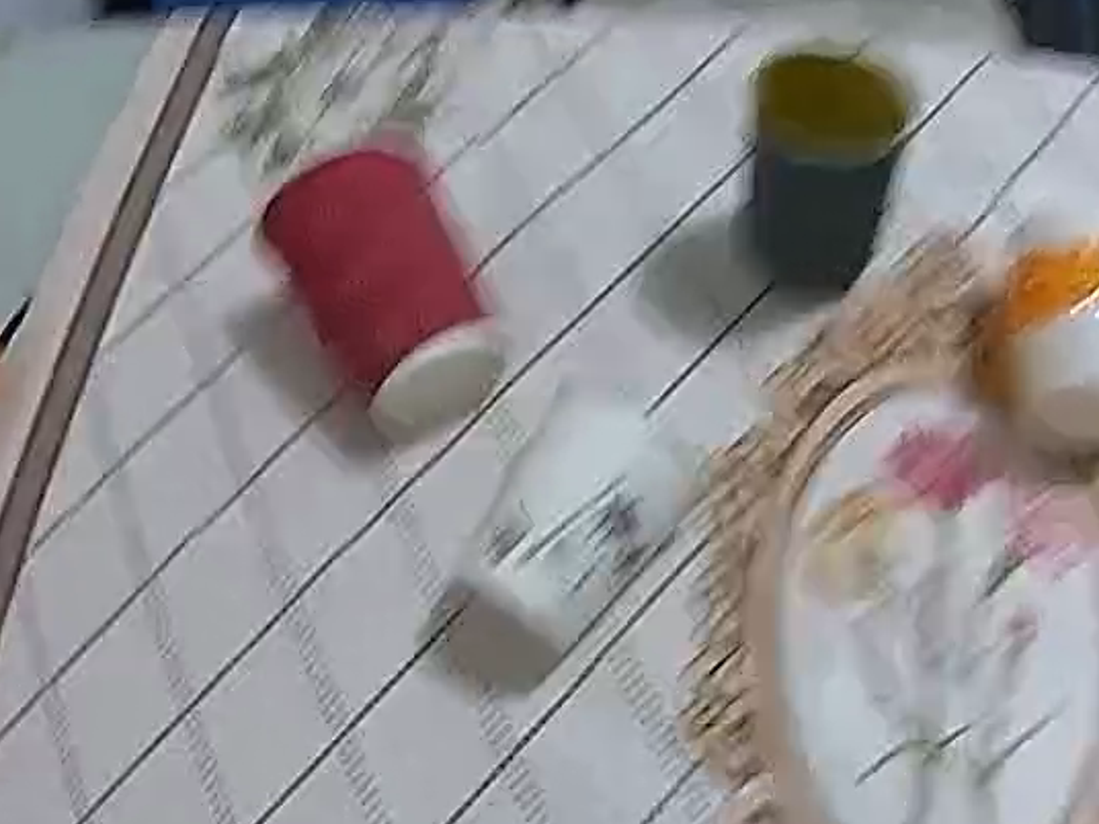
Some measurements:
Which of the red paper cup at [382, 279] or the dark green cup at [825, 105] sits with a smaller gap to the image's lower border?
the red paper cup
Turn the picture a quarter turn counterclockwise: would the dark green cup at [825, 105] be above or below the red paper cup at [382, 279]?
above
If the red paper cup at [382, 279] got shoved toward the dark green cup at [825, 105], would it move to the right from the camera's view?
yes
